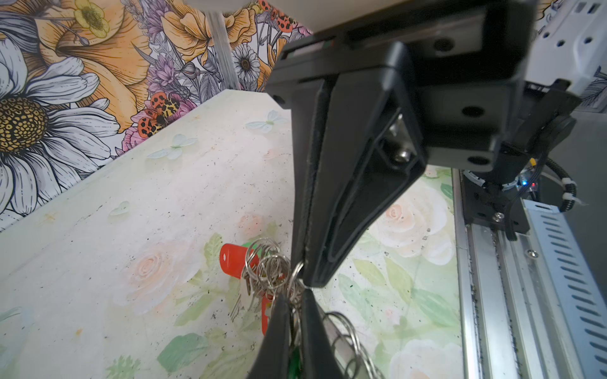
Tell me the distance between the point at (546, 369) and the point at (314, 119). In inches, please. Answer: 12.1
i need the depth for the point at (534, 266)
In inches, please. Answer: 10.1
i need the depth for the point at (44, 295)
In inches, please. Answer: 11.5
